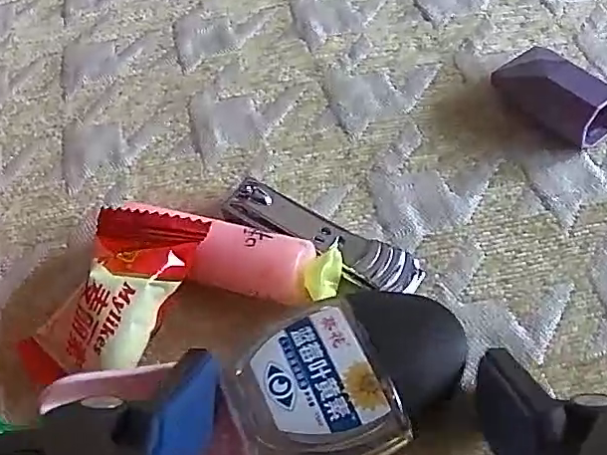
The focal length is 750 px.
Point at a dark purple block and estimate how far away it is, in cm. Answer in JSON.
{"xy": [545, 88], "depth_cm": 20.8}
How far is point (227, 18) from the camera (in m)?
0.264
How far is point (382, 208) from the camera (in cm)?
20.2
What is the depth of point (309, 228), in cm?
19.1
